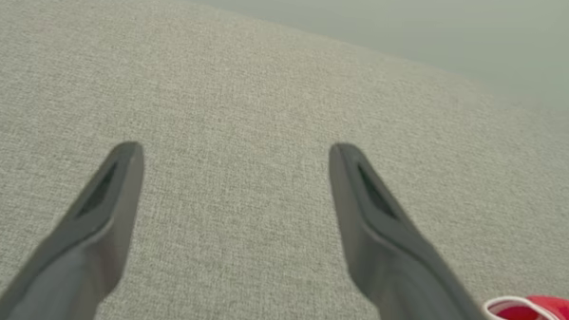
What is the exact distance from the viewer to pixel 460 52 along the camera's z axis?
0.76m

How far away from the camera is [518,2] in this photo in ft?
2.33

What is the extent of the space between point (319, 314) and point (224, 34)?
24.4 centimetres

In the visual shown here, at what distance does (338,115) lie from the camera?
326mm

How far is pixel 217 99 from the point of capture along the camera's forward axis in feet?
0.96

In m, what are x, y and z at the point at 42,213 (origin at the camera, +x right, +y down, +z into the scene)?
(-0.107, 0.024, 0.194)

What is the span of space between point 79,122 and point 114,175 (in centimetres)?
16.8

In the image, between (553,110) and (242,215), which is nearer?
(242,215)

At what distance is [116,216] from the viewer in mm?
82

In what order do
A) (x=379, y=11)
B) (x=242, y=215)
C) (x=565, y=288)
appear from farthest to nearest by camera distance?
1. (x=379, y=11)
2. (x=565, y=288)
3. (x=242, y=215)

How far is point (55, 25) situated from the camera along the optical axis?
0.30 m

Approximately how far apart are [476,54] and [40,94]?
0.69 meters

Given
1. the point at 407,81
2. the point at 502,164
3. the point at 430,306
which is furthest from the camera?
the point at 407,81

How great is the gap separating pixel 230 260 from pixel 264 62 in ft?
0.61

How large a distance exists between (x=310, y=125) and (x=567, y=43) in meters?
0.63

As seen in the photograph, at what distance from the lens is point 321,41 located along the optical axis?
0.43 meters

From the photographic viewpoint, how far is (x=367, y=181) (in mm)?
91

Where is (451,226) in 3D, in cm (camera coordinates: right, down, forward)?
(9.3, 3.7, 27.9)

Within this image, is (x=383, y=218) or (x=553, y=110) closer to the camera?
(x=383, y=218)

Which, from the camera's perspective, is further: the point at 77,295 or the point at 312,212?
the point at 312,212

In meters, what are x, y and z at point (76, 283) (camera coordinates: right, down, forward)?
(-0.034, 0.020, 0.072)

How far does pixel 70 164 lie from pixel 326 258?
0.13 m

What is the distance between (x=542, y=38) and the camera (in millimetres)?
745
